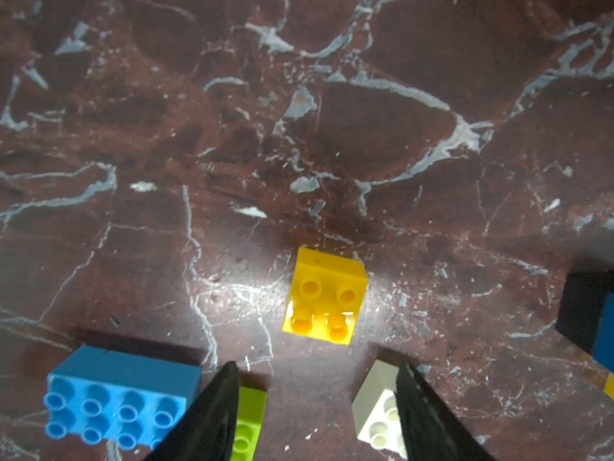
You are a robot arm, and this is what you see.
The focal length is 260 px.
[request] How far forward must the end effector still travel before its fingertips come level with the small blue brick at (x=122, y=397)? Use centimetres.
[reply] 1.2
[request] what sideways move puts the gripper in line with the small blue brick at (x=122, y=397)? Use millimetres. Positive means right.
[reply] -93
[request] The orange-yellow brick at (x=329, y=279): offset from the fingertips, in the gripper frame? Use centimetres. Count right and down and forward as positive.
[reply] (0.4, -2.0, 2.6)
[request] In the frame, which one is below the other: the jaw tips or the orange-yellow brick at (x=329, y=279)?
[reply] The jaw tips.
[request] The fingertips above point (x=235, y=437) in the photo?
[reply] Yes.
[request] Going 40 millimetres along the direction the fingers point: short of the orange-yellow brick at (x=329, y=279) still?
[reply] No.
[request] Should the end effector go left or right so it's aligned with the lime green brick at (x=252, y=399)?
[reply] left
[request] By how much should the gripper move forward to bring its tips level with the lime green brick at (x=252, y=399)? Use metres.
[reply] 0.024
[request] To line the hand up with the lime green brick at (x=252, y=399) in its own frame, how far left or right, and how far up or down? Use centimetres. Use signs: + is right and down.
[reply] (-3.6, 5.4)
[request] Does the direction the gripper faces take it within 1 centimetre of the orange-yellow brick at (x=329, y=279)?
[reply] No.
